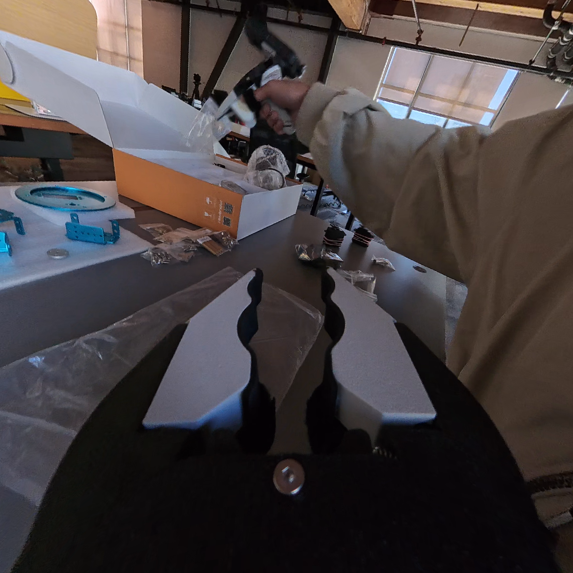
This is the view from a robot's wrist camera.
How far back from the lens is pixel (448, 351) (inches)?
approximately 13.9 inches
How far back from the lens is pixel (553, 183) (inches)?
approximately 9.1 inches
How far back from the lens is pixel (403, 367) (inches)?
approximately 3.0 inches
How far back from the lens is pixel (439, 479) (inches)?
approximately 2.0 inches
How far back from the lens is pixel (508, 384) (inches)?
approximately 8.6 inches
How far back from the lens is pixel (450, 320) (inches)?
approximately 22.3 inches
